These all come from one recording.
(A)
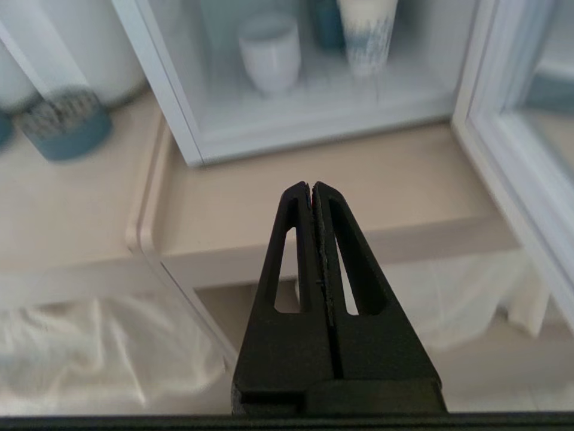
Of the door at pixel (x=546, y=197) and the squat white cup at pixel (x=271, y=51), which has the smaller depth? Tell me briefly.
The door.
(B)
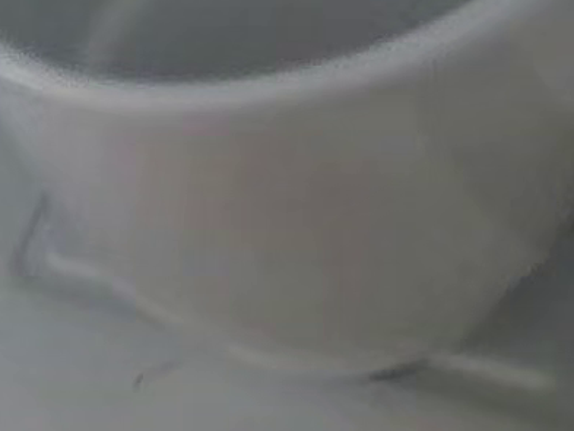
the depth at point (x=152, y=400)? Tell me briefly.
That's 0.160 m.
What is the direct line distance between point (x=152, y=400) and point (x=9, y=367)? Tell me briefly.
roughly 0.029 m
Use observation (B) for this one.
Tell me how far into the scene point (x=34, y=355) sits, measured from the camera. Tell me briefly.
About 0.168 m from the camera.
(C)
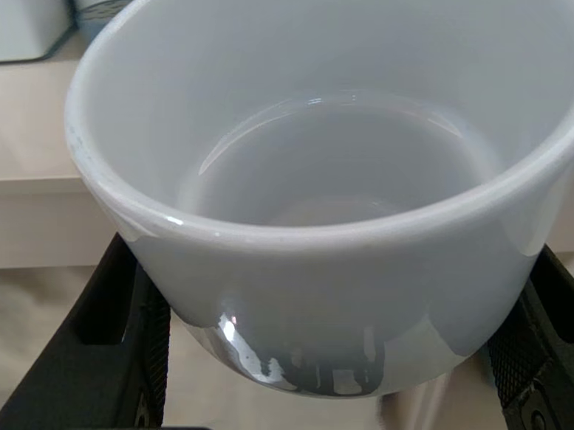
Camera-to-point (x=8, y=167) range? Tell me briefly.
Depth: 0.387 m.
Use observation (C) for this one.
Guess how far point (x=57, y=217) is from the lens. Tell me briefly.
Around 0.395 m.
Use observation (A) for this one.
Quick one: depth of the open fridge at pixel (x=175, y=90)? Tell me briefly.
Somewhere near 0.427 m.
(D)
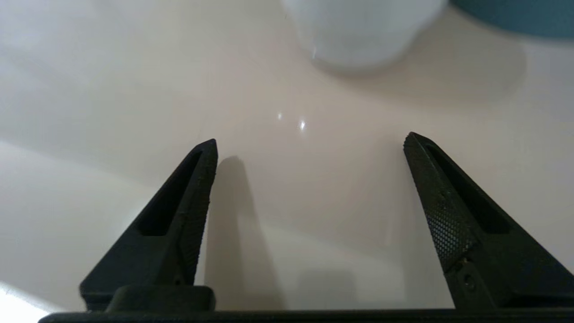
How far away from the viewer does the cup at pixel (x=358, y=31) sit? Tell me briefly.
Depth: 0.126 m.
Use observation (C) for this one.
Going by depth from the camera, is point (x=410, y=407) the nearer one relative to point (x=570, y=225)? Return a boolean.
false
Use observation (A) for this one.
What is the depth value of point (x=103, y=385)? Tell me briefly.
About 0.850 m from the camera.
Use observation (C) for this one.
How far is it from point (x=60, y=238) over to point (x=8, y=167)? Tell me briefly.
Somewhere around 0.071 m.
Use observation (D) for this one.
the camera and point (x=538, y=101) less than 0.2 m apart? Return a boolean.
true
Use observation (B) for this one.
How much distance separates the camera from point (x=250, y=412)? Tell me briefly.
Depth: 0.155 m.
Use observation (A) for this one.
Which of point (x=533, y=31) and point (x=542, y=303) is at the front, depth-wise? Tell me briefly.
That's point (x=533, y=31).
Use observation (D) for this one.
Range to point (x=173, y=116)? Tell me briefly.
It's roughly 0.151 m from the lens.
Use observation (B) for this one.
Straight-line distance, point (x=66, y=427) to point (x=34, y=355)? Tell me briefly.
Around 0.016 m.
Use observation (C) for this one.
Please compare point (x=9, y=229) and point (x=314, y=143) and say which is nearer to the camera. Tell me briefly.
Point (x=314, y=143) sits closer.
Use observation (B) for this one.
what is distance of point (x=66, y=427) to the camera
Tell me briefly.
0.160 m from the camera.
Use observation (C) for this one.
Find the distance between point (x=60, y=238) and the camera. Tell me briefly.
0.411 m, roughly.
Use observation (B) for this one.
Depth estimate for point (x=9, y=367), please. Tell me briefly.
It's 0.168 m away.
